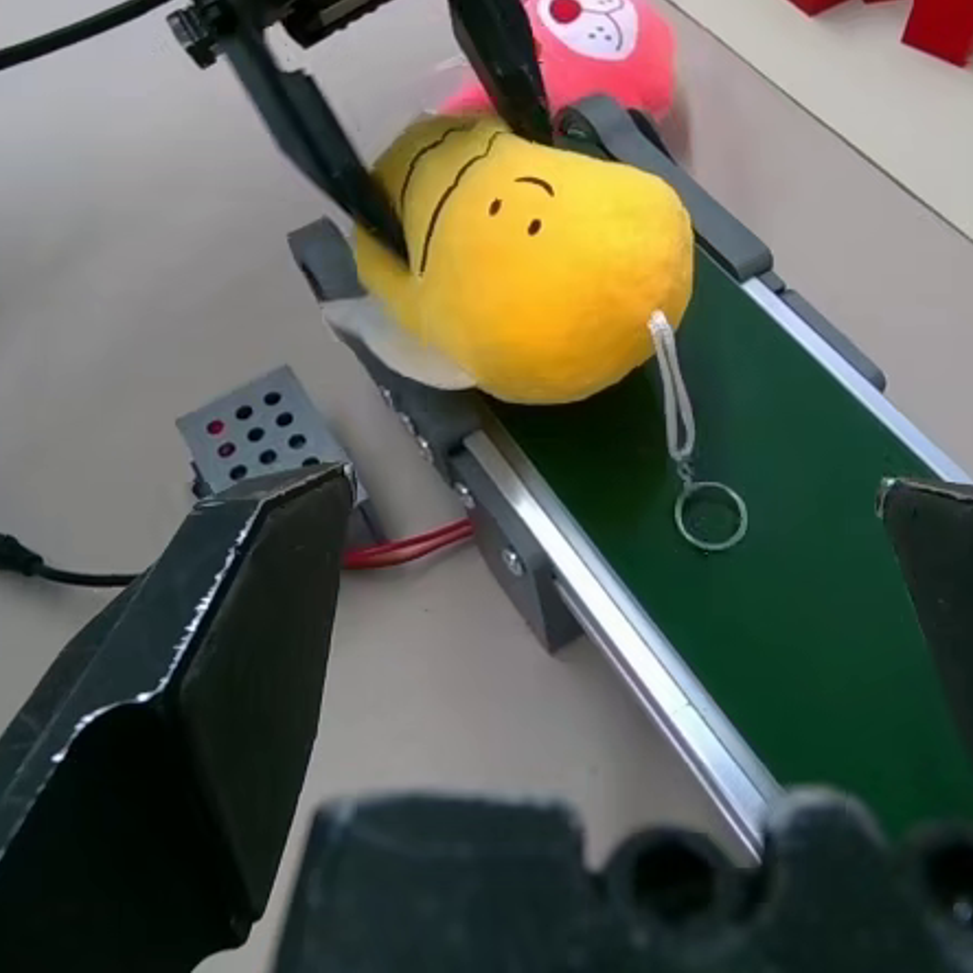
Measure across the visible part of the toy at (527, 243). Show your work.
Real size ≈ 5.5 cm
Endpoints: (473, 388), (563, 150)
Apparent size = sqrt((563 - 473)^2 + (388 - 150)^2) = 254 px
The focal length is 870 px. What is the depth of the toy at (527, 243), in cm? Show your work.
Depth = focal length * real size / apparent size = 870 * 5.5 / 254 = 18.8 cm
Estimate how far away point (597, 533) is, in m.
0.20
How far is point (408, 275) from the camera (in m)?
0.21
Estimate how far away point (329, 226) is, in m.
0.25
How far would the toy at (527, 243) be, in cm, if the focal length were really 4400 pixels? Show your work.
Depth = focal length * real size / apparent size = 4400 * 5.5 / 254 = 95.3 cm
